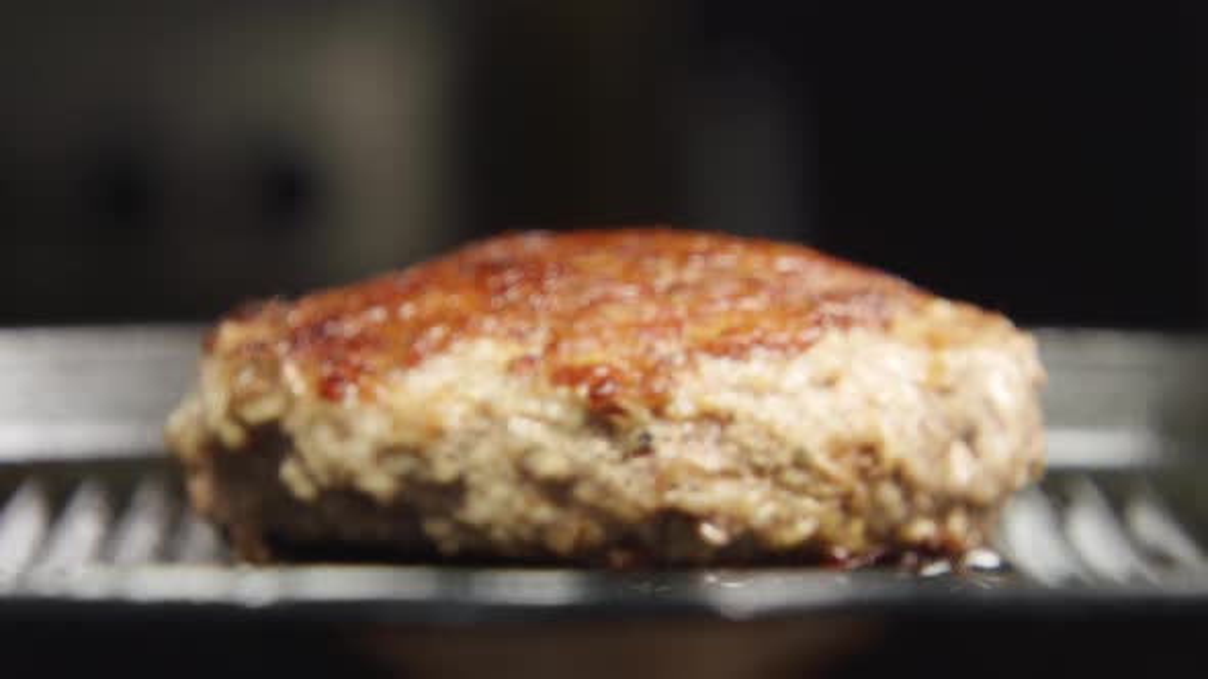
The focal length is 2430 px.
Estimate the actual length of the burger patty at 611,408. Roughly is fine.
10 cm
